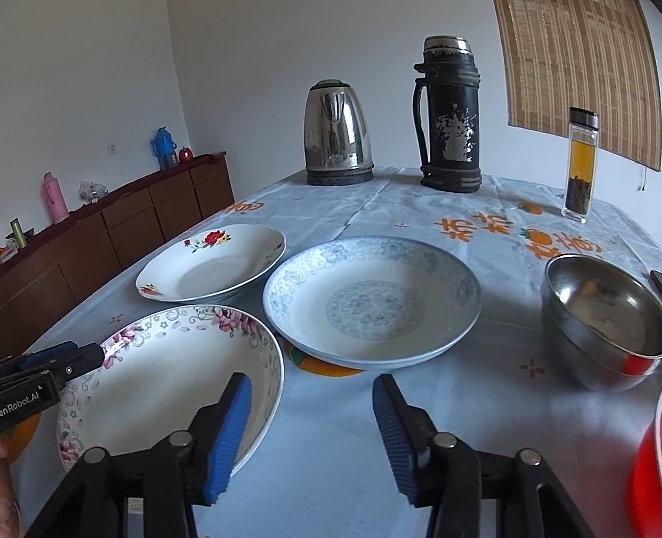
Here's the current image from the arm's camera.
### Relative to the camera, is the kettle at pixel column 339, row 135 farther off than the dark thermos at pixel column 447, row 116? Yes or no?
Yes

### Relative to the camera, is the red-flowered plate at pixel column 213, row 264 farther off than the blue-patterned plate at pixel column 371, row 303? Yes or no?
Yes

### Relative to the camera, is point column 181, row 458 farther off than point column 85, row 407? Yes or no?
No

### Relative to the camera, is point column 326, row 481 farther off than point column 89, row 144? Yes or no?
No

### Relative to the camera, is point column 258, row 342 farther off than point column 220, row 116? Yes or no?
No

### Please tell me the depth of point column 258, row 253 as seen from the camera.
14.2 in

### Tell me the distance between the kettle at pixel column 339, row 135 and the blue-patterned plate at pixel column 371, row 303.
19.4 in

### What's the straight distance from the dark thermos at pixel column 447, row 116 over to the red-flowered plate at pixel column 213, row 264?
19.7 in

